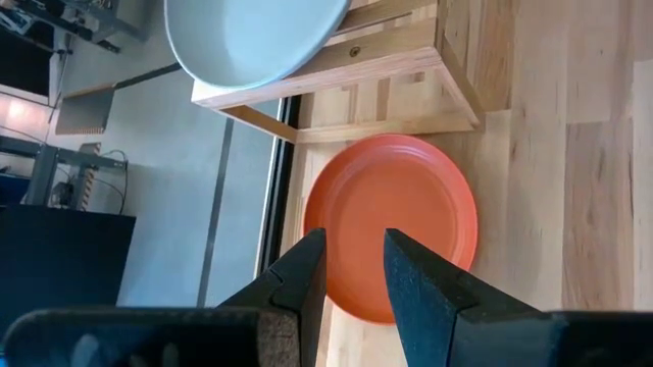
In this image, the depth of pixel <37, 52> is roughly three hundred sixty-five centimetres.
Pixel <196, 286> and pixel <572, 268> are one hundred ninety-eight centimetres apart.
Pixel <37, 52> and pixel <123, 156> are two hundred thirteen centimetres apart.
